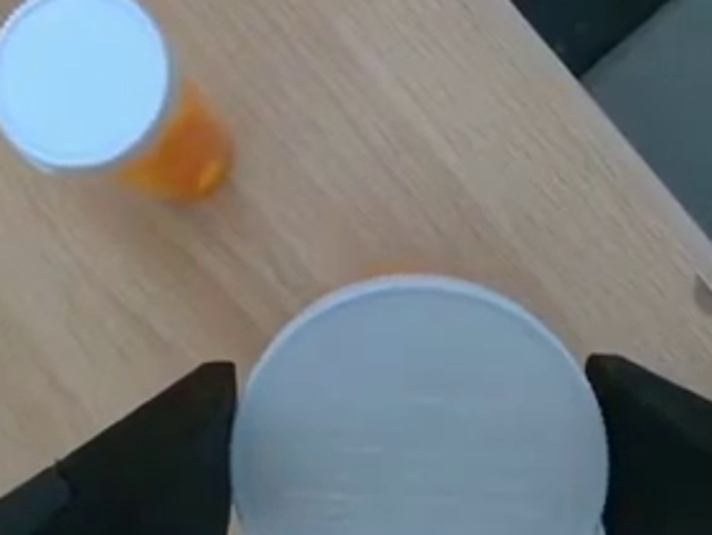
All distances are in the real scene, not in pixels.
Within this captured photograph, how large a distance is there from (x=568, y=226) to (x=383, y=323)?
0.297 ft

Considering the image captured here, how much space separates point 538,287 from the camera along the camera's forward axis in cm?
17.3

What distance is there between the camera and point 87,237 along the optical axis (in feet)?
0.577

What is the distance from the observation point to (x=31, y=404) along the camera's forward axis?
0.174 meters

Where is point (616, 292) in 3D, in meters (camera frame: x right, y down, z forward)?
(0.054, 0.005, 0.173)

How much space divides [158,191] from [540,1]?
495mm

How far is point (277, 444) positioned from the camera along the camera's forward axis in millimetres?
96

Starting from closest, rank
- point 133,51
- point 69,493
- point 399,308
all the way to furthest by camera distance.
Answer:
point 69,493
point 399,308
point 133,51

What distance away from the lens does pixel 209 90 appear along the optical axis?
0.177 metres

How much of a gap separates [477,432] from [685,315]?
0.095 meters

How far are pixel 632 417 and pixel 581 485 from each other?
10 mm

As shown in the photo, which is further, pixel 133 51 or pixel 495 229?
pixel 495 229

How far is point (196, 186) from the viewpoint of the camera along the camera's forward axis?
16.5cm

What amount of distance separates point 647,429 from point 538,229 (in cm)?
9.1

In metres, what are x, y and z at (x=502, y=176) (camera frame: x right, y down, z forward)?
(0.031, -0.019, 0.174)

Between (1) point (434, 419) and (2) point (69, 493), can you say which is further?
(1) point (434, 419)

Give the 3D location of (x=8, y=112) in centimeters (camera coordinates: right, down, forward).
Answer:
(-4.9, -2.2, 11.4)

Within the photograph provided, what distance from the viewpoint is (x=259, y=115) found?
17.6 centimetres

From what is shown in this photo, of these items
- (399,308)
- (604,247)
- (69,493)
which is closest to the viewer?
(69,493)

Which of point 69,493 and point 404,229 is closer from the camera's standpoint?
point 69,493

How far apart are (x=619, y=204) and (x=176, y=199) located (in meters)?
0.093

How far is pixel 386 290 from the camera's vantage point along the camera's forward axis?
0.094 metres

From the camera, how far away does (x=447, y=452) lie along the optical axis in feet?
0.311
